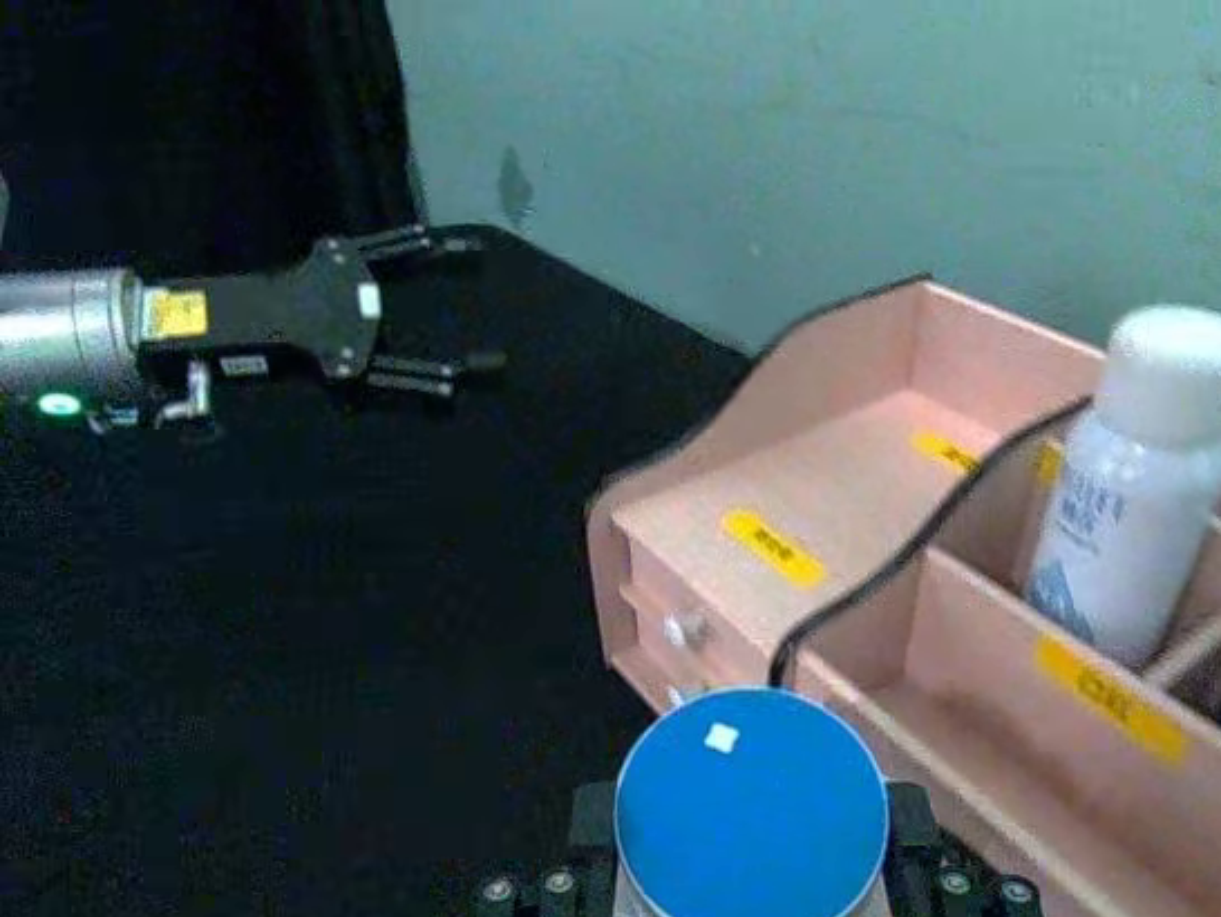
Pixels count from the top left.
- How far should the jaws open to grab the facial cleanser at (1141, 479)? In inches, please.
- 1.7 inches
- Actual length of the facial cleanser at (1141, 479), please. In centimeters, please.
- 10.0 centimeters
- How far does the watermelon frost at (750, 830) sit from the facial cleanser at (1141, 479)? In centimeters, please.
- 15.8 centimeters
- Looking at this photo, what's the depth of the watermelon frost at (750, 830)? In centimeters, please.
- 14.6 centimeters
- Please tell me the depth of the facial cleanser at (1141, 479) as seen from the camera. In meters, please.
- 0.239 meters
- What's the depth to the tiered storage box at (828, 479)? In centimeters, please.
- 37.0 centimeters
